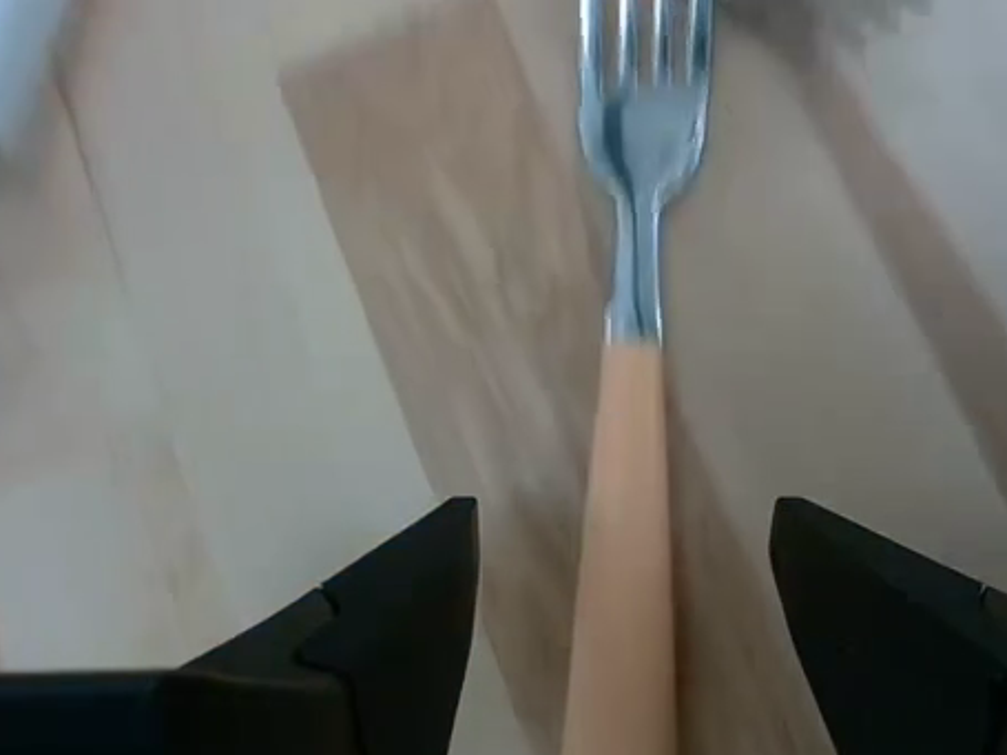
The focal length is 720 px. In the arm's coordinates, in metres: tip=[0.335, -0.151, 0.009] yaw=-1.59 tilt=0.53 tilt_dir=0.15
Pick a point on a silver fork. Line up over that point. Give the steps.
Silver fork: pixel (638, 111)
Where the gripper would land: (627, 530)
Error right in the picture ≈ 0.004 m
Error up in the picture ≈ 0.074 m
Picture right, in the arm's axes = (cos(yaw), sin(yaw)) = (cos(-1.59), sin(-1.59)) = (-0.019, -1.000)
Picture up, in the arm's axes = (-sin(yaw), cos(yaw)) = (1.000, -0.019)
Move = error right × picture right + error up × picture up = 0.004 × (-0.019, -1.000) + 0.074 × (1.000, -0.019) = (0.074, -0.005) m
Target = tip + move = (0.335, -0.151) + (0.074, -0.005) = (0.409, -0.156) m
Length of the move = √(0.074² + (-0.005)²) = 0.074 m
Lined up to begin with (within 0.02 m)? 0.074 ≥ 0.02, so no
